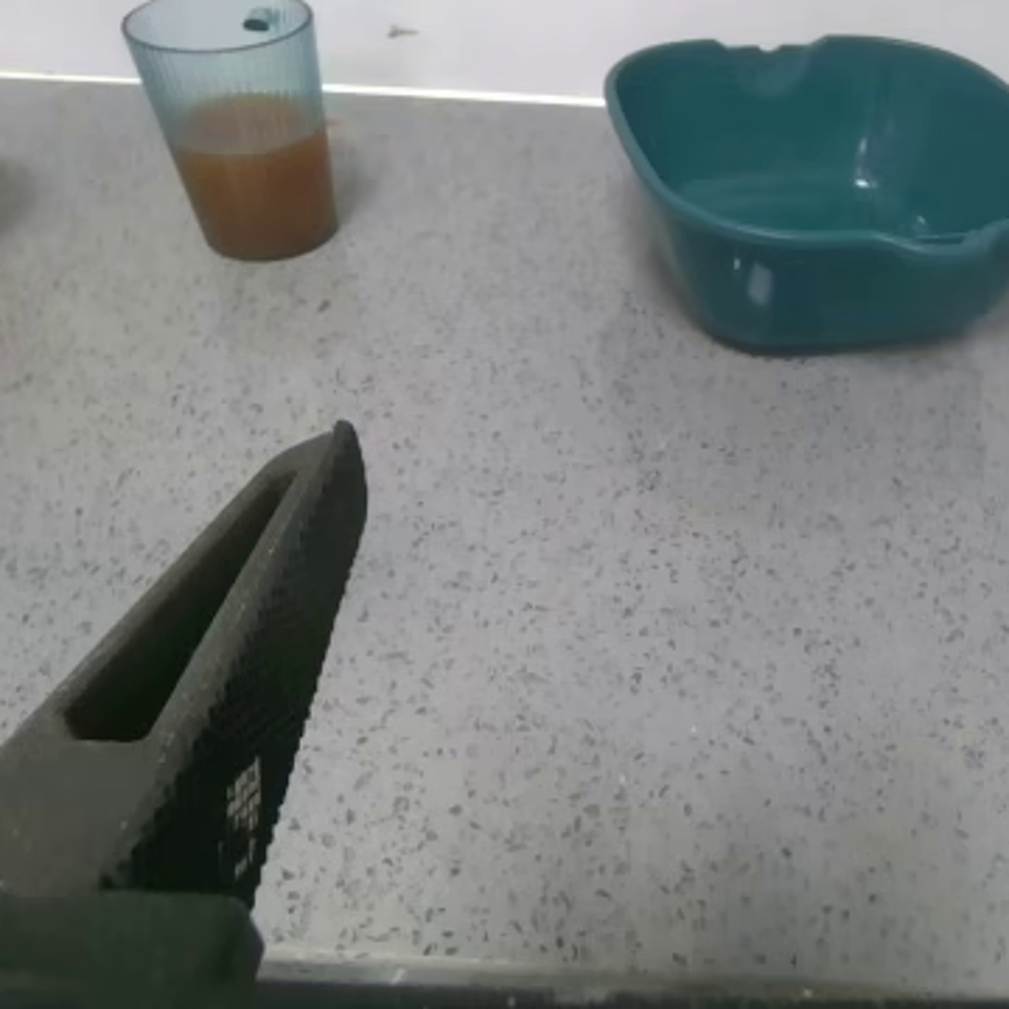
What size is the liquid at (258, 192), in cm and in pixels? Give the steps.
Actual span ≈ 8.2 cm
Endpoints: (239, 95), (272, 260)
Apparent span = √((272 − 239)² + (260 − 95)²) = 168 px
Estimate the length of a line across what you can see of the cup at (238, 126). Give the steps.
Actual span ≈ 7.3 cm
Endpoints: (165, 136), (324, 116)
Apparent span = √((324 − 165)² + (136 − 116)²) = 160 px
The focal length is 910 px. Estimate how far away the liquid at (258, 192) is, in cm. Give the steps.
Depth = focal length × actual span / apparent span = 910 × 8.2 / 168 = 44.4 cm
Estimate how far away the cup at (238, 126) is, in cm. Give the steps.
Depth = focal length × actual span / apparent span = 910 × 7.3 / 160 = 41.5 cm
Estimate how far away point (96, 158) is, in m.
0.548
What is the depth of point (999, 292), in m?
0.406
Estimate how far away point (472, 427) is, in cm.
39.1
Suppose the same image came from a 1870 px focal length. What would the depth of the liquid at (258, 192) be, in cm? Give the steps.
Depth = focal length × actual span / apparent span = 1870 × 8.2 / 168 = 91.3 cm
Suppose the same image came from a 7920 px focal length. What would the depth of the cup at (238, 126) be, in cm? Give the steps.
Depth = focal length × actual span / apparent span = 7920 × 7.3 / 160 = 361.4 cm
